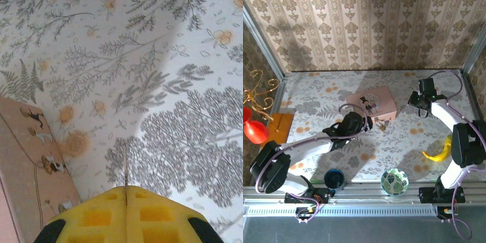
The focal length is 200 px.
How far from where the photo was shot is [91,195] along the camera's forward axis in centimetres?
21.4

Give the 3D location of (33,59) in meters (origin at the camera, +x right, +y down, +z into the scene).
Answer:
(-0.123, -0.087, 0.275)

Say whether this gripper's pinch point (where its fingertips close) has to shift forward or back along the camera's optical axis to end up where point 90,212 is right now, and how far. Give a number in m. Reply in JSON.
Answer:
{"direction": "back", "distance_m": 0.022}

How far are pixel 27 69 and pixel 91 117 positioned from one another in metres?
0.128

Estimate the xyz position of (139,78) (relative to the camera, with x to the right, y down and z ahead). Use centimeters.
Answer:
(2.0, -4.7, 21.6)

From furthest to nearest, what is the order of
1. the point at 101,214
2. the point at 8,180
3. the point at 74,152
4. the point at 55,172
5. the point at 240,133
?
the point at 74,152 → the point at 55,172 → the point at 240,133 → the point at 8,180 → the point at 101,214

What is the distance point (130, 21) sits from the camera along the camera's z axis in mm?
231

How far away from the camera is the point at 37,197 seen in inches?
6.52

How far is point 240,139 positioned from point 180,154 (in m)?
0.053

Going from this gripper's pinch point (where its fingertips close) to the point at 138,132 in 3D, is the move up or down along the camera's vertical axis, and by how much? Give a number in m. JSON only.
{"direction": "up", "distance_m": 0.024}

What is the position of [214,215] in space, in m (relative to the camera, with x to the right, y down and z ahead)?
(0.082, 0.083, 0.171)

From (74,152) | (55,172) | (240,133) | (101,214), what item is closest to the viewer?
(101,214)

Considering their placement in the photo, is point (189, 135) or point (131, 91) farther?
point (131, 91)

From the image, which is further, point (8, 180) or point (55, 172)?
point (55, 172)

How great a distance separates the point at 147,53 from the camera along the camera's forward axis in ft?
0.713

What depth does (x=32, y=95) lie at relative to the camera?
266 mm

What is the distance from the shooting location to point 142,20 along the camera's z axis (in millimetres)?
226

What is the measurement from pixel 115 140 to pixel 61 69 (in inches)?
4.74

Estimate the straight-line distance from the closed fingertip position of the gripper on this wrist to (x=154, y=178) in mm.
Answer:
107

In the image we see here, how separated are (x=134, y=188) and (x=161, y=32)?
185 mm

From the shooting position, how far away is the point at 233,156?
17.3cm

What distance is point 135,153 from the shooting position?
0.205 meters

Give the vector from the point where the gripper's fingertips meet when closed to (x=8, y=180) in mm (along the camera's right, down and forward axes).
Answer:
(-89, 10, 58)

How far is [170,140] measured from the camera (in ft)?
0.638

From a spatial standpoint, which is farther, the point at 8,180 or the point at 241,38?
the point at 241,38

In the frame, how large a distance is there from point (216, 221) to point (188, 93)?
0.118 m
